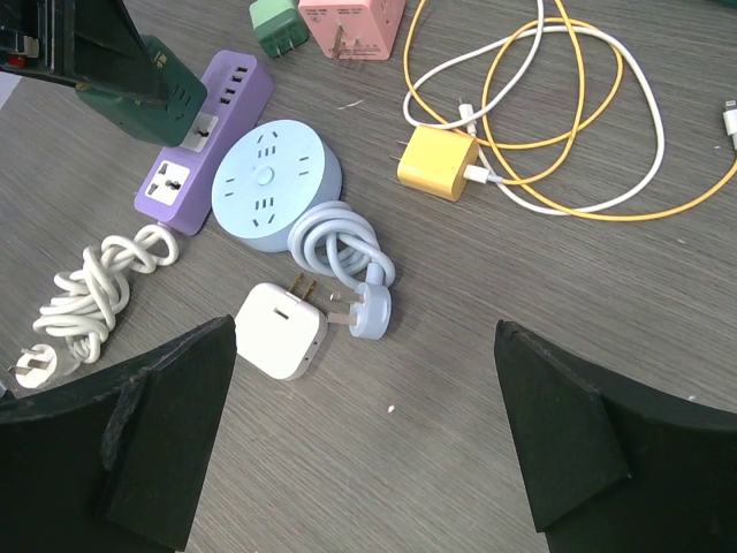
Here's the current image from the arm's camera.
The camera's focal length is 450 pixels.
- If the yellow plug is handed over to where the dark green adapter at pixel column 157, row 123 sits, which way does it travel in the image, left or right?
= left
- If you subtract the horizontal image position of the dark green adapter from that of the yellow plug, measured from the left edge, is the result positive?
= yes
